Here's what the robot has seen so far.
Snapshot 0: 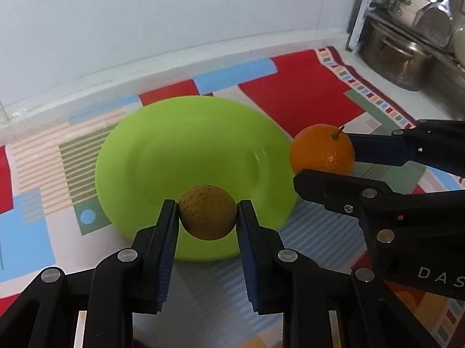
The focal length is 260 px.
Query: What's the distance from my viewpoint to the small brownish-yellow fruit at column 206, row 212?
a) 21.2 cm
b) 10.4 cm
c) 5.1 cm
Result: b
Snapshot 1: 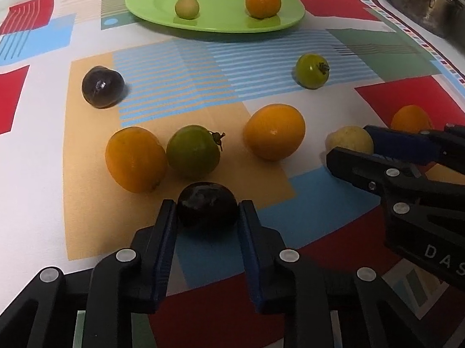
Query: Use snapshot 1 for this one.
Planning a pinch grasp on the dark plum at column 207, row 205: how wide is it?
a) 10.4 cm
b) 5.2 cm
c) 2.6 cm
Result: c
